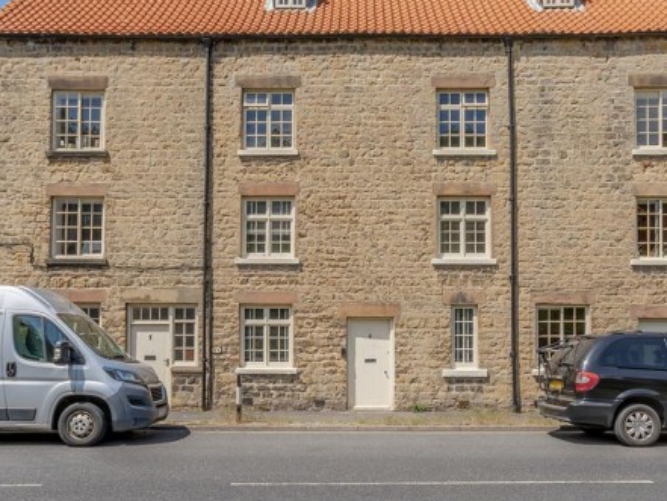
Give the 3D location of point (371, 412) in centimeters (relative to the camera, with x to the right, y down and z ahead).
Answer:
(95, 402, 1705)

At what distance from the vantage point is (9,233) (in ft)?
60.7

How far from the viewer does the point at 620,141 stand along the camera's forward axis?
59.1ft

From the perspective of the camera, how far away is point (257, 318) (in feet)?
59.4

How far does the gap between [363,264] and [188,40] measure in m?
7.48

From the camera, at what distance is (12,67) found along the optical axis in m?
19.0

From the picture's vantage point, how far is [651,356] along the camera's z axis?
39.1 feet

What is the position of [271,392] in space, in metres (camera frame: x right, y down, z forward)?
(-1.56, 3.63, 17.62)

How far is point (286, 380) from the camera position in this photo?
17.7m

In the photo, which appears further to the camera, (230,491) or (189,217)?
(189,217)

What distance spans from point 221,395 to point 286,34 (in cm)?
952

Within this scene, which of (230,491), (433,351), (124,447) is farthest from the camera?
(433,351)

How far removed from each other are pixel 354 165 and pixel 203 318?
5546 mm

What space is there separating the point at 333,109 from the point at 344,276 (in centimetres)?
438

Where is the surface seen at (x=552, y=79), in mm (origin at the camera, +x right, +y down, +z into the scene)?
(5729, -4415, 18374)

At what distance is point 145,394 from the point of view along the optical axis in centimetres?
1206

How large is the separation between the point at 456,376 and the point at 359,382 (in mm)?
2455

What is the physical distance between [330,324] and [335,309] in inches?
15.9

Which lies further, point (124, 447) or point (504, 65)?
point (504, 65)

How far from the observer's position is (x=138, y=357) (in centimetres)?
1799

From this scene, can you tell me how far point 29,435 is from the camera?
41.3ft

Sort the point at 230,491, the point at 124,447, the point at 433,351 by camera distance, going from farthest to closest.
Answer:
the point at 433,351 → the point at 124,447 → the point at 230,491

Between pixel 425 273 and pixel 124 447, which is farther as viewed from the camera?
pixel 425 273
